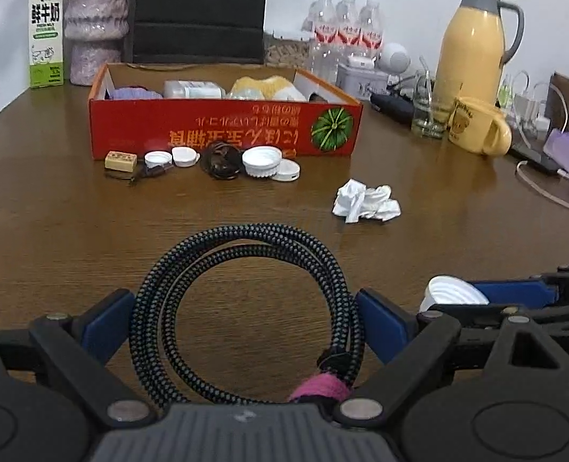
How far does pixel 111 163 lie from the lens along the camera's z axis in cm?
37.8

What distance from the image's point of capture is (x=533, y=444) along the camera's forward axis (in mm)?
47

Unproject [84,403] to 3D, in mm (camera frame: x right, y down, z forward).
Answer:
(-35, 32, 60)

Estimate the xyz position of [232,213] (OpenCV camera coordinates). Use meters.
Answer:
(-0.047, -0.016, 0.356)

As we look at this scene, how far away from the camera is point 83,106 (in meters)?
0.56

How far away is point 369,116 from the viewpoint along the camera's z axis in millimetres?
705

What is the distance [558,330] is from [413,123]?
0.60 meters

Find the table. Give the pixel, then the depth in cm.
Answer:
[9,224], 28.4 cm

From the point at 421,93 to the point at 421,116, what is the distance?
0.04 meters

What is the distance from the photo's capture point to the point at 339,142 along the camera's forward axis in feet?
1.63

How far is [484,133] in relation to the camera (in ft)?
1.97

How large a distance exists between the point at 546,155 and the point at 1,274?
87.4 cm

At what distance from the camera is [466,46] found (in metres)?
0.65

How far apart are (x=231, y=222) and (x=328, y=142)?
0.683ft

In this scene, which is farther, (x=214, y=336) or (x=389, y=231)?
(x=389, y=231)

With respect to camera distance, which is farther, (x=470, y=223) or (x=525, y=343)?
(x=470, y=223)

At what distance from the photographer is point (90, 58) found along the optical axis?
0.65m

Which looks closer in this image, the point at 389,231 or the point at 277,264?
the point at 277,264

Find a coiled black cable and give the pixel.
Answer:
[239,308]
